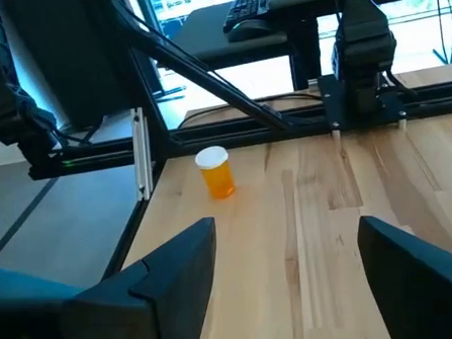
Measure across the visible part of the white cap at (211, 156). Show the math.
True size ~ 4.5 cm
Endpoints: (196, 164), (225, 150)
Size in the image = sqrt((225 - 196)**2 + (164 - 150)**2) = 32 px
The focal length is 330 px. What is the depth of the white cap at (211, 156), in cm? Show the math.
Depth = focal length * true size / size in the image = 330 * 4.5 / 32 = 46.4 cm
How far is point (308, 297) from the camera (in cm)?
33.1
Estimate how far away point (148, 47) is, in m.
0.476
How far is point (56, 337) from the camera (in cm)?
3.6
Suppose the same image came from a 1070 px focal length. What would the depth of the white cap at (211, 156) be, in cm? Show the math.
Depth = focal length * true size / size in the image = 1070 * 4.5 / 32 = 150.5 cm
